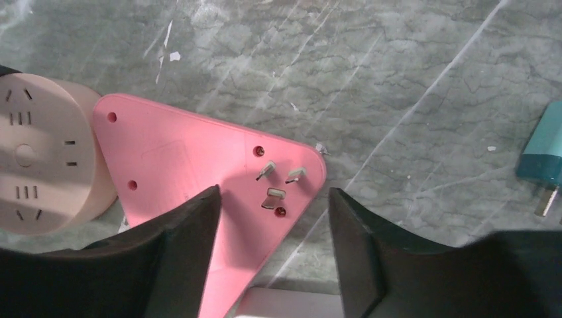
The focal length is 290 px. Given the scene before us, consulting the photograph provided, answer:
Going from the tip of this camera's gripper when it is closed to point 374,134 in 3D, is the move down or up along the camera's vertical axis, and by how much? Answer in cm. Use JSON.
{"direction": "up", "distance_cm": 3.2}

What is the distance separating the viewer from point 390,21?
0.554 feet

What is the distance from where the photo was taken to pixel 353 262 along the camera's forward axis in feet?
0.319

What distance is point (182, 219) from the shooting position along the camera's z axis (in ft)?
0.324

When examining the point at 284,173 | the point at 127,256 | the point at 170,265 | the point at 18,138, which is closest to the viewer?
the point at 127,256

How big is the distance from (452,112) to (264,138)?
0.111 m

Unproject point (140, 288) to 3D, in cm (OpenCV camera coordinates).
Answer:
(-3.5, 3.1, 6.8)

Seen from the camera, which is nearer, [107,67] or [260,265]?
[260,265]

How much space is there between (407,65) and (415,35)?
0.058 ft

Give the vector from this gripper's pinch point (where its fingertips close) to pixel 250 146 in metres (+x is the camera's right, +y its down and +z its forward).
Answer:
(-0.013, -0.025, 0.001)

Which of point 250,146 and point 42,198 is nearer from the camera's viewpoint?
point 250,146

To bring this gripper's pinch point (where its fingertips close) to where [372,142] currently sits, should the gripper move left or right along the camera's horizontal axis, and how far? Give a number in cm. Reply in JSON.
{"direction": "right", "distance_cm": 5.8}

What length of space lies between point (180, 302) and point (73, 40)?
0.663 ft

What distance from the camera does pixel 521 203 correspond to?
0.163 m

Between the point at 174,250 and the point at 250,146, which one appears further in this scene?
the point at 250,146

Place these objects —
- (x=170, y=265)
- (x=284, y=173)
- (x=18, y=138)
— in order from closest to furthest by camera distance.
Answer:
1. (x=170, y=265)
2. (x=284, y=173)
3. (x=18, y=138)

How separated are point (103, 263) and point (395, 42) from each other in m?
0.176

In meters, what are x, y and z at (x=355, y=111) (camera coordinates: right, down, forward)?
(0.042, -0.028, 0.174)

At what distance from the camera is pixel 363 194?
176 millimetres

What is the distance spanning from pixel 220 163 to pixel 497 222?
162mm

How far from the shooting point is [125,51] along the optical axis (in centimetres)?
19.4

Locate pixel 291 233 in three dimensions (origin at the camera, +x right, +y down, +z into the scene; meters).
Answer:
(0.003, 0.048, 0.184)

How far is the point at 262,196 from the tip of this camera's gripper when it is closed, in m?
0.007

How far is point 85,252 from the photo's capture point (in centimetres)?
6.7

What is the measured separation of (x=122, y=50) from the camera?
0.637 feet

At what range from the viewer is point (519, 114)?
6.35 inches

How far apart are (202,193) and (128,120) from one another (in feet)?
0.220
